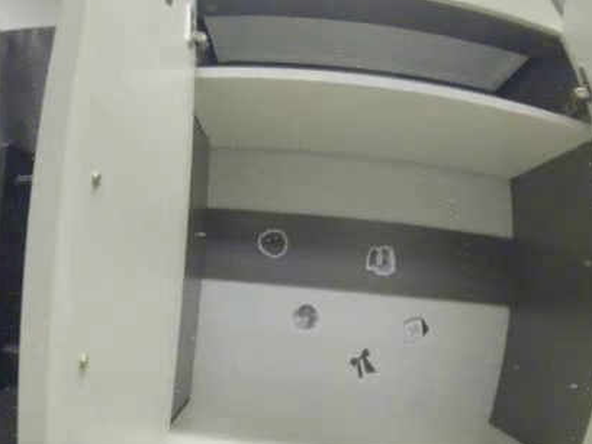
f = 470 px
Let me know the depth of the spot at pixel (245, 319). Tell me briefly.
Close to 72.2 cm.
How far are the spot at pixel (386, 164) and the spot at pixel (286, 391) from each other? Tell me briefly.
They're about 44.4 cm apart.
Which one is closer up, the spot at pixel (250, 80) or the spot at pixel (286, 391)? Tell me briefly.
Pretty sure it's the spot at pixel (250, 80).
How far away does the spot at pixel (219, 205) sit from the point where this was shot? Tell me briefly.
75.9 cm, roughly.
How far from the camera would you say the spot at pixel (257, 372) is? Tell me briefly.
The spot at pixel (257, 372) sits about 70.3 cm away.
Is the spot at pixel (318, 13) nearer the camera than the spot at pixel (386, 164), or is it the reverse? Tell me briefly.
That would be the spot at pixel (318, 13).
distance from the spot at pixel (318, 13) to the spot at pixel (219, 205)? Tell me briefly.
Just about 38.5 cm.
